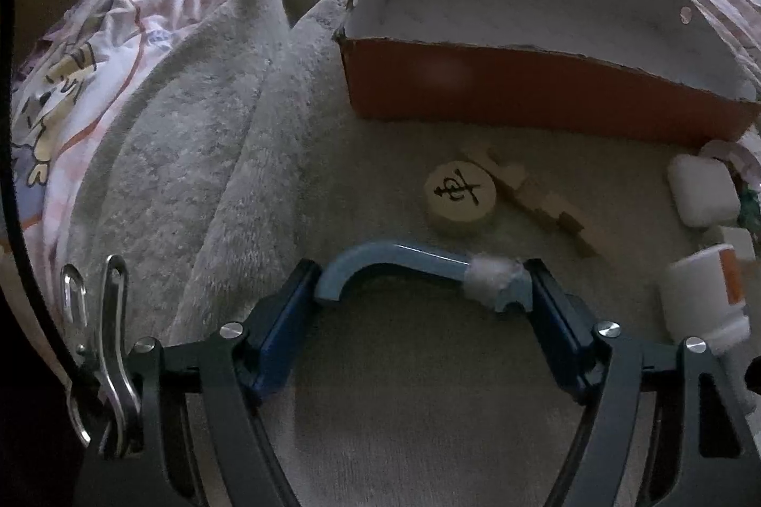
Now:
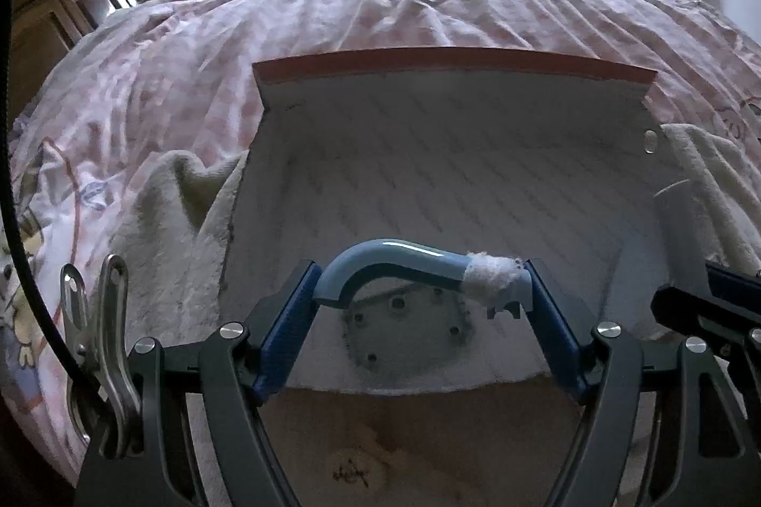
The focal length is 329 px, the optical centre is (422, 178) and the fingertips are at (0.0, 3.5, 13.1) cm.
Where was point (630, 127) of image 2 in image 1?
[671, 9]
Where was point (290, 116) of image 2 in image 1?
out of view
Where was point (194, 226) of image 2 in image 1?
[292, 21]
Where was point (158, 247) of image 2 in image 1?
[256, 23]
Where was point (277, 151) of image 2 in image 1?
out of view
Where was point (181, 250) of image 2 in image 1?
[279, 28]
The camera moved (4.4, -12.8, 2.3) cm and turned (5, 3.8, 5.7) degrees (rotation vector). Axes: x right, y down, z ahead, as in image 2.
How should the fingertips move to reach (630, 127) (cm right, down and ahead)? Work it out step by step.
Same point in image 1: (671, 9)
Lens distortion: too large to triangulate
Estimated depth: about 23.1 cm
Right of the camera: about 17.2 cm
Down from the camera: about -4.2 cm
Offset = (right, down, depth) - fingertips = (17.2, -4.2, 23.1) - (0.0, 3.5, 13.1) = (17.2, -7.7, 10.0) cm
Between the fingers? no
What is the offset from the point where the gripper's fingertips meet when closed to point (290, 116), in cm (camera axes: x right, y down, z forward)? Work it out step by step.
Same point in image 1: out of view, so can't triangulate
Estimated depth: about 20.6 cm
Right of the camera: about -8.9 cm
Down from the camera: about -4.2 cm
Offset = (right, down, depth) - fingertips = (-8.9, -4.2, 20.6) - (0.0, 3.5, 13.1) = (-8.9, -7.7, 7.5) cm
Between the fingers? no
